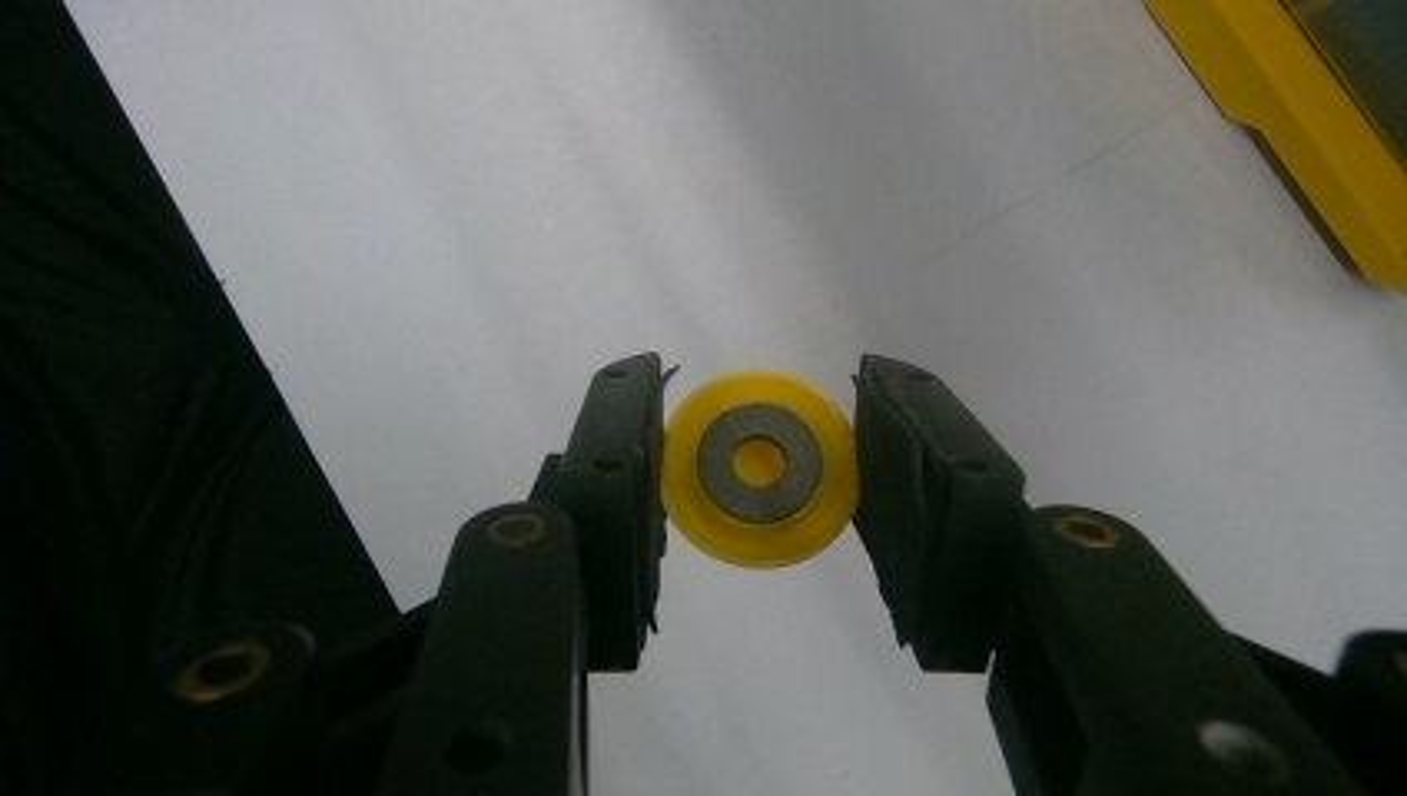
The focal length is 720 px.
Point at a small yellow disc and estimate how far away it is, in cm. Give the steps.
Position in the image: (758, 479)
Opposite edges: (759, 373), (759, 565)
Size in pixels = 565 − 373 = 192 px
Real size ≈ 2.6 cm
Distance from the camera = focal length × real size ÷ size in pixels = 720 × 2.6 ÷ 192 = 9.8 cm
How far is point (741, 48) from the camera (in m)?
0.25
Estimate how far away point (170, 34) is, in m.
0.26
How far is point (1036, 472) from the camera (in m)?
0.24
